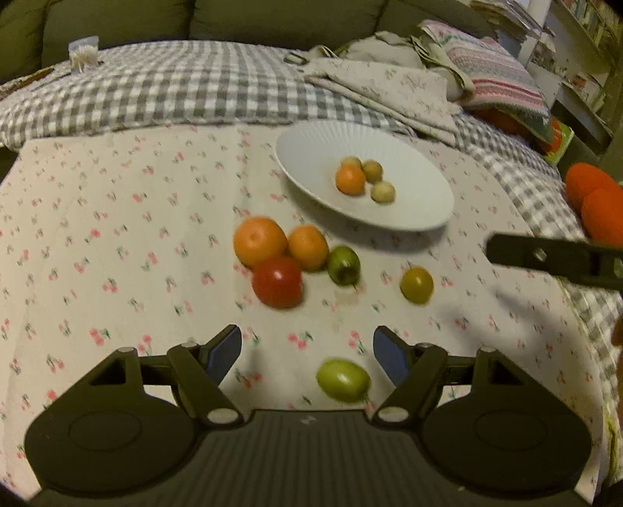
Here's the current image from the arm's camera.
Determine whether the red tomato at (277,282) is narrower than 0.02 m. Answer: No
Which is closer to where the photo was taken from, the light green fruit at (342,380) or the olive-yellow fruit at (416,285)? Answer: The light green fruit
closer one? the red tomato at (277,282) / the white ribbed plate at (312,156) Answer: The red tomato
